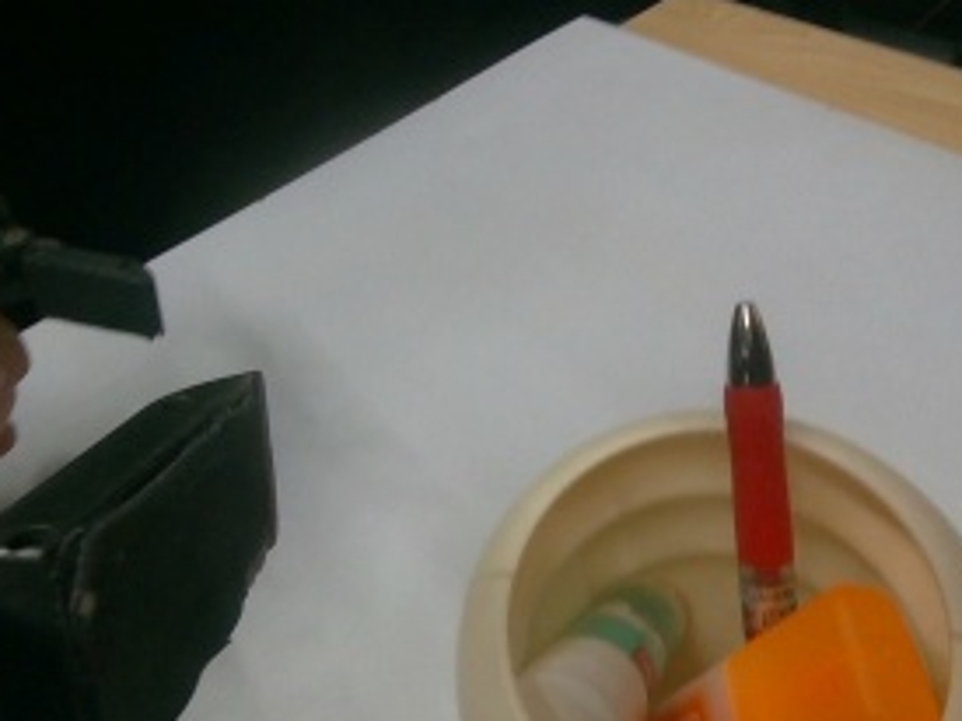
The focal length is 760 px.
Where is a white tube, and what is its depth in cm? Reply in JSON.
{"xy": [589, 687], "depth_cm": 14.1}
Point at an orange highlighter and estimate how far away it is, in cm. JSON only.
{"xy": [802, 687], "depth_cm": 13.0}
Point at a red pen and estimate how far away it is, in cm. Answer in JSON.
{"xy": [753, 470], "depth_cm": 15.0}
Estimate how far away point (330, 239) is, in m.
0.399
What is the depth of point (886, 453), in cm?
26.2
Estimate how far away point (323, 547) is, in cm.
27.6
